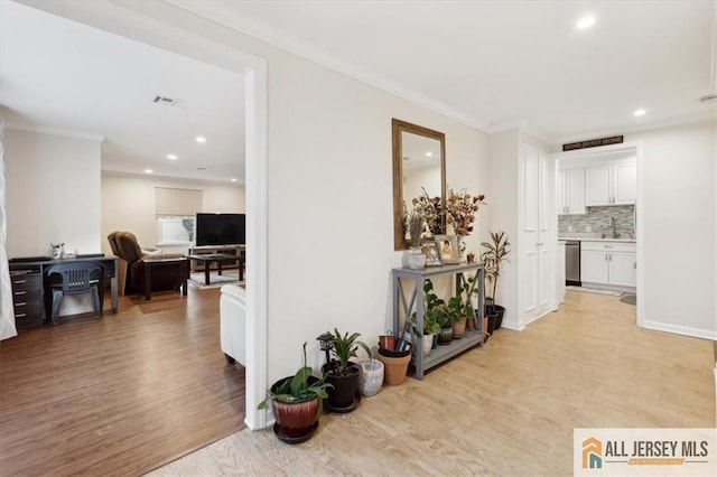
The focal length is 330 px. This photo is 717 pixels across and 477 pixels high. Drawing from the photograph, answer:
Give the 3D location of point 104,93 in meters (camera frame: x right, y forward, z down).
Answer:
(-2.49, 3.26, -1.42)

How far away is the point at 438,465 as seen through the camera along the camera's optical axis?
174cm

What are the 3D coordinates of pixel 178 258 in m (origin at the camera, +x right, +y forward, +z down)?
(-3.38, 6.23, 0.37)

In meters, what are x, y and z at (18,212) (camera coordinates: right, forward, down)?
(-4.45, 4.34, -0.34)

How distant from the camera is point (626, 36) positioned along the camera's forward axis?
87.4 inches

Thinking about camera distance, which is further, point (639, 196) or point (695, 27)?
point (639, 196)

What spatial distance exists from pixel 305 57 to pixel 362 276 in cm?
169

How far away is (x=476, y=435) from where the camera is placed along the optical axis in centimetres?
200

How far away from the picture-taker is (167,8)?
175 cm

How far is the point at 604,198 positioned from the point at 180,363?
7465mm

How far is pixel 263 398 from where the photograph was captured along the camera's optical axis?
212cm

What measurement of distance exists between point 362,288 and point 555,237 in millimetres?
3658

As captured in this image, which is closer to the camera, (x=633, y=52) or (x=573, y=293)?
(x=633, y=52)

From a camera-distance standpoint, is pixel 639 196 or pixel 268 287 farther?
pixel 639 196

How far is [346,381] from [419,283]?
993 mm

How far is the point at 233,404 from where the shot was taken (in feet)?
7.82

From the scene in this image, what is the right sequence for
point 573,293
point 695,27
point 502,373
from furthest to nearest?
point 573,293
point 502,373
point 695,27

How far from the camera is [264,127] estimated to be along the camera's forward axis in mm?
2117

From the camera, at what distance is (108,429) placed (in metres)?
2.08

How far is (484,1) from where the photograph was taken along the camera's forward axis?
6.17 feet

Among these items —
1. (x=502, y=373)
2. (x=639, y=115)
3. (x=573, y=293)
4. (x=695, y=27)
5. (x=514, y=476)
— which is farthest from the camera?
(x=573, y=293)

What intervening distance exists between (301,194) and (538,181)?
3566mm

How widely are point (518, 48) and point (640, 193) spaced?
9.86ft
